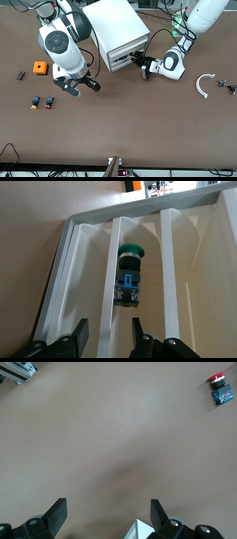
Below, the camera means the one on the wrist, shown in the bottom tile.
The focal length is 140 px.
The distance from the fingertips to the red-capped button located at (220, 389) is 41 cm.
